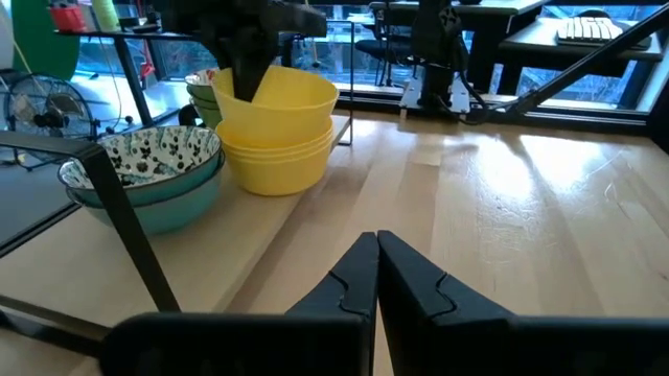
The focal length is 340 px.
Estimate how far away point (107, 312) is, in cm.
22.5
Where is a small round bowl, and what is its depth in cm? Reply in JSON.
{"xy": [163, 157], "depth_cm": 32.1}
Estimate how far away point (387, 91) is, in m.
0.721
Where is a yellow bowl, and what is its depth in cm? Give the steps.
Position in the image: (275, 121)
Edges: (218, 107), (333, 107)
Span in pixels = 333 − 218 = 115 px
Actual span ≈ 10.2 cm
Distance from the camera = focal length × actual span / span in pixels = 340 × 10.2 / 115 = 30.2 cm
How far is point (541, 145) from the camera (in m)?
0.545
